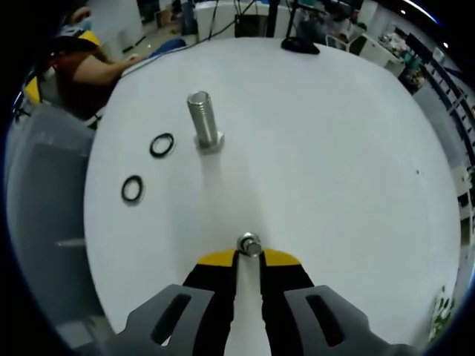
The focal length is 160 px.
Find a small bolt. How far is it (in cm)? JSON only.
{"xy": [249, 243], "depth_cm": 12.8}
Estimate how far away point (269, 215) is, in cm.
14.4
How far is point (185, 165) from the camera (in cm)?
16.0
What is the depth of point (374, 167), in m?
0.17
